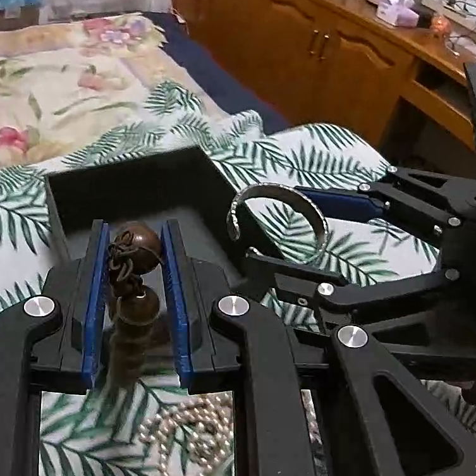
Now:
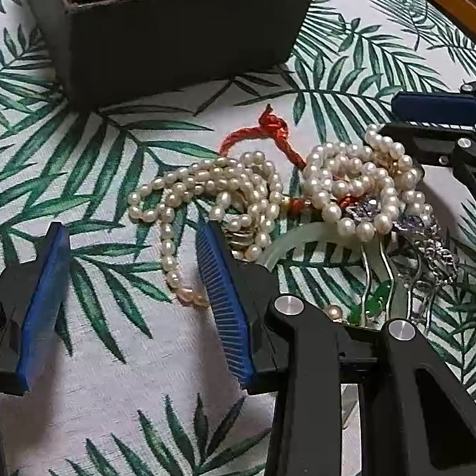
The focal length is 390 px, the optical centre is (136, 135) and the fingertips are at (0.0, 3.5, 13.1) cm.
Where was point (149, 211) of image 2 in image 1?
[151, 435]
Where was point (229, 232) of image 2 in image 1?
[202, 450]
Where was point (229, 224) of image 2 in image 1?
[202, 445]
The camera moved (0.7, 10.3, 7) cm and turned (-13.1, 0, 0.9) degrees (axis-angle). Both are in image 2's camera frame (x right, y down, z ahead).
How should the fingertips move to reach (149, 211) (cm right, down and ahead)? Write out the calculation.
Same point in image 1: (151, 435)
Lens distortion: too large to triangulate
Depth ≈ 14.3 cm
Right of the camera = (x − centre x) × depth ÷ focal length = (149 − 136) × 14.3 ÷ 390 = 0.5 cm
Down from the camera = (y − centre y) × depth ÷ focal length = (211 − 135) × 14.3 ÷ 390 = 2.8 cm
Offset = (right, down, depth) − fingertips = (0.5, 2.8, 14.3) − (0.0, 3.5, 13.1) = (0.5, -0.7, 1.2) cm
Between the fingers? maybe
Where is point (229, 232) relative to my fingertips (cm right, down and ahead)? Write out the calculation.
Same point in image 1: (202, 450)
Lens distortion: too large to triangulate
Depth ≈ 13.6 cm
Right of the camera ≈ 3.4 cm
Down from the camera ≈ 3.6 cm
Offset = (right, down, depth) − fingertips = (3.4, 3.6, 13.6) − (0.0, 3.5, 13.1) = (3.4, 0.1, 0.5) cm
Between the fingers? maybe
